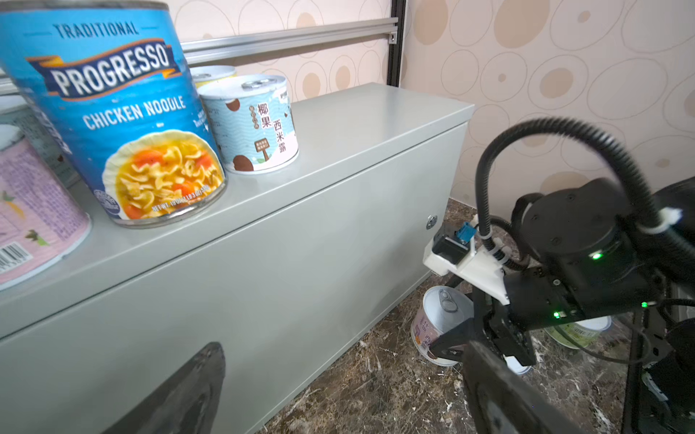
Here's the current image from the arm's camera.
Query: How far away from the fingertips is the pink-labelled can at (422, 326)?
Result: 283 millimetres.
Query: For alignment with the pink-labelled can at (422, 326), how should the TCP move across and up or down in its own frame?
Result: 113 millimetres to the right and 192 millimetres down.
